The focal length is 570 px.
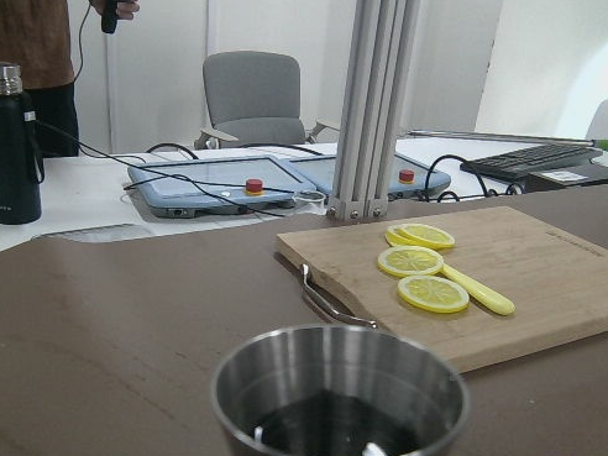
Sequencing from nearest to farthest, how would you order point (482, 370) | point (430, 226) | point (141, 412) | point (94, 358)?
point (141, 412), point (94, 358), point (482, 370), point (430, 226)

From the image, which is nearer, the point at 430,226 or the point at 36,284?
the point at 36,284

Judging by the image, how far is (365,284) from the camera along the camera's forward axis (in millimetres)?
495

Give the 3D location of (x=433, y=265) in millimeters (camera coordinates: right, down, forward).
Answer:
(116, 34, 522)

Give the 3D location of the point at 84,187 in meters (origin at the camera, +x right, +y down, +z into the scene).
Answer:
(-0.392, -0.073, 1.017)

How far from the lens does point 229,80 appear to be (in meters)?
2.179

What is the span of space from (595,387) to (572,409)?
4.0cm

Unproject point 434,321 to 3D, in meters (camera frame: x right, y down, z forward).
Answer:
(0.100, 0.073, 0.445)

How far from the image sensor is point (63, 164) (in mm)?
1129

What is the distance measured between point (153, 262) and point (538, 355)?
0.339 m

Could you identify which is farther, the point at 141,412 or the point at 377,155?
the point at 377,155

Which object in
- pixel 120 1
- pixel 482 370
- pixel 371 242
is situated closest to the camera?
pixel 482 370

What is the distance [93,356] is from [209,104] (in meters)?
1.865

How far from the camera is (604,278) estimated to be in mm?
557

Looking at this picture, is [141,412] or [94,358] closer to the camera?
[141,412]

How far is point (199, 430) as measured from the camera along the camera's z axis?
33.5 centimetres

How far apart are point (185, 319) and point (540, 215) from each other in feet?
1.705

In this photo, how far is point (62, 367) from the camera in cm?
37.6

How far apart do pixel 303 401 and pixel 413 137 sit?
1.488m

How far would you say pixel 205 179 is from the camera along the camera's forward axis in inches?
39.80

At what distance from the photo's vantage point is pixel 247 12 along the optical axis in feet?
8.371

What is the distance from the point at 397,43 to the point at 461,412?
478 millimetres

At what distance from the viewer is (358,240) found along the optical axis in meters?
0.582
